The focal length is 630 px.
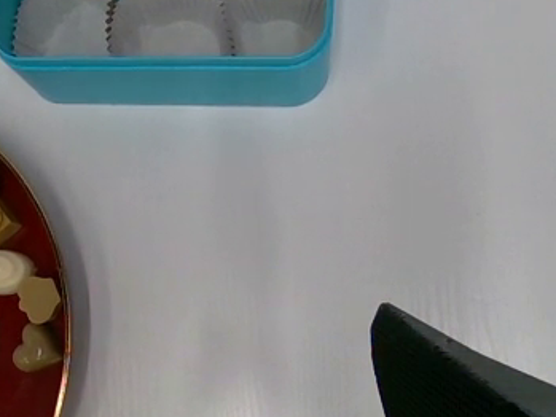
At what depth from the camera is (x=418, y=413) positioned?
0.12 m

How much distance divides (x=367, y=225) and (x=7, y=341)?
0.22 m

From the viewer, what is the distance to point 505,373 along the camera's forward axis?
10.6cm

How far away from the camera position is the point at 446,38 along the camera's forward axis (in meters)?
0.38

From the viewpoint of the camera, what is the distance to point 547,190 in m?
0.35

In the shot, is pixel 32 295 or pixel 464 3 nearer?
pixel 32 295

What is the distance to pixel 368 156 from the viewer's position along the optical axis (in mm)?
363

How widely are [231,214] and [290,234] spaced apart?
36mm

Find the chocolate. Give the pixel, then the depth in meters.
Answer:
[0, 271], 0.342 meters

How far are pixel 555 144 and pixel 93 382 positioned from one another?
0.942ft

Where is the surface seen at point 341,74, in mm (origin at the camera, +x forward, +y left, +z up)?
(373, -36, 77)

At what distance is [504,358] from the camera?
1.108 feet

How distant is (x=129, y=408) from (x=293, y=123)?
188mm

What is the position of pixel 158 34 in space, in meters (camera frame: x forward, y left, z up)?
(0.382, 0.074, 0.107)

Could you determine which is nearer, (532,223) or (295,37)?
(532,223)

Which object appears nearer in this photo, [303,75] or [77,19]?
[303,75]

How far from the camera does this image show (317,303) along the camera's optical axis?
13.66 inches

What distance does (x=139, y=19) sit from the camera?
37.3 cm
